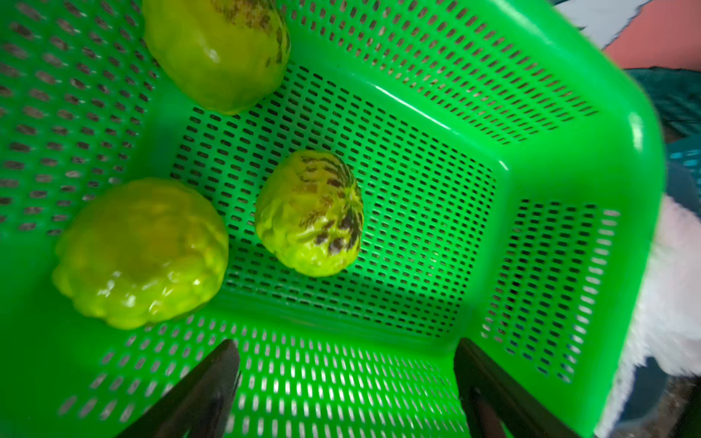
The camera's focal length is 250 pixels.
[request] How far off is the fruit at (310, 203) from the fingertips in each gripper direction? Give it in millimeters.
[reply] left 18 mm, up 34 mm, forward 56 mm
